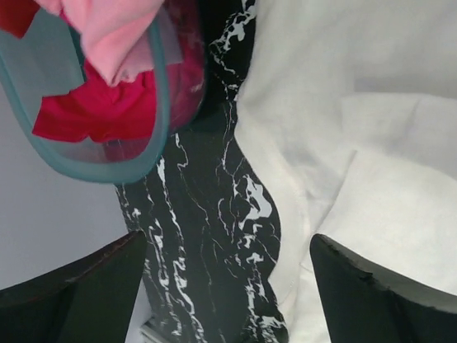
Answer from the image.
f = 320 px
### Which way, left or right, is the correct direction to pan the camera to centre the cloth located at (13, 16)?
Left.

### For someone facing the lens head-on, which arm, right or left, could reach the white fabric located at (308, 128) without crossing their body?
Left.

